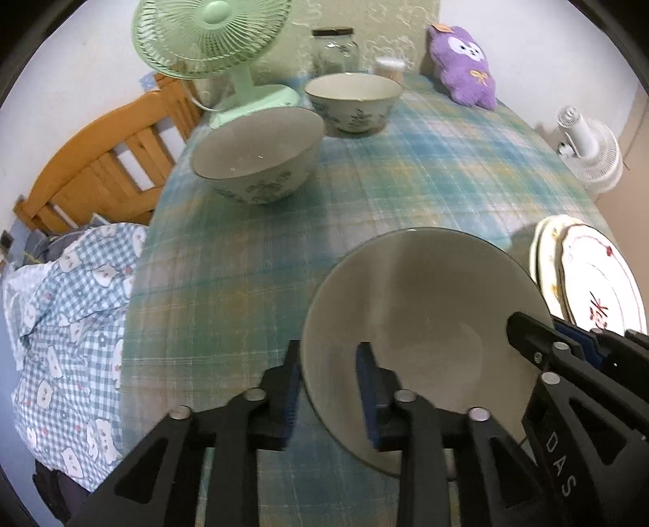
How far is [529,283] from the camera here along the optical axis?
0.331 feet

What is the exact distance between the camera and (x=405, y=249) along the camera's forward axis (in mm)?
131

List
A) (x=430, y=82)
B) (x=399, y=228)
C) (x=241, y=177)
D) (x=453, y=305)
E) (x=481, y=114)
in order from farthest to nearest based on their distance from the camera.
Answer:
1. (x=430, y=82)
2. (x=481, y=114)
3. (x=399, y=228)
4. (x=241, y=177)
5. (x=453, y=305)

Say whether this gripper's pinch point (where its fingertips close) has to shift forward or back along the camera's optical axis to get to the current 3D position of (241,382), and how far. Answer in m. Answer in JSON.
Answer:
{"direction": "forward", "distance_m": 0.035}

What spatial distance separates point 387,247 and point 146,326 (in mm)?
221

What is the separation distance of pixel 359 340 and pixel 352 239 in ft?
0.35

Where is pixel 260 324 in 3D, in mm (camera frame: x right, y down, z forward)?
(-51, 32, 185)

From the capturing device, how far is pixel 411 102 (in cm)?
34.3

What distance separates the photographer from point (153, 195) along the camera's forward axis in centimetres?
59.1

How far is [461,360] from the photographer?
12.6cm

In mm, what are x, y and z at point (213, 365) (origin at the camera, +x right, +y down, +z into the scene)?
(-88, 64, 172)

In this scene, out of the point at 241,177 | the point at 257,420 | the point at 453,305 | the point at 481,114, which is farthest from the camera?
the point at 481,114

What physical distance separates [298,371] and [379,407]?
0.129ft

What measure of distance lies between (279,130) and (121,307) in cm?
50.8

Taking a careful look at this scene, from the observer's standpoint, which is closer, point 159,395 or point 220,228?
point 159,395

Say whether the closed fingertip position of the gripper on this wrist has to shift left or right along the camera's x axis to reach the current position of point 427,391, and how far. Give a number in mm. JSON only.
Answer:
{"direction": "right", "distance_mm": 57}

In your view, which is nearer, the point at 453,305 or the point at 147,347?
the point at 453,305

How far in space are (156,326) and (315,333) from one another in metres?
0.17

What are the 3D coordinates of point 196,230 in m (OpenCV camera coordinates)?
(-0.137, -0.055, 0.234)

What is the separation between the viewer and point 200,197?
10.15 inches

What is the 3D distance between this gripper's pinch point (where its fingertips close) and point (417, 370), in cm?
5.4

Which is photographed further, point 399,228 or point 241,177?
point 399,228

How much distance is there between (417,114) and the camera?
0.32m

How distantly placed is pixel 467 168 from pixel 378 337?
25.2cm

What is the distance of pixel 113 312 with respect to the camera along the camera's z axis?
0.41 meters

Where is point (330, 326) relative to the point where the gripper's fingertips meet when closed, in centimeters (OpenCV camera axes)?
(0.2, -1.4, -1.3)

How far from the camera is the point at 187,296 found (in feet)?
0.66
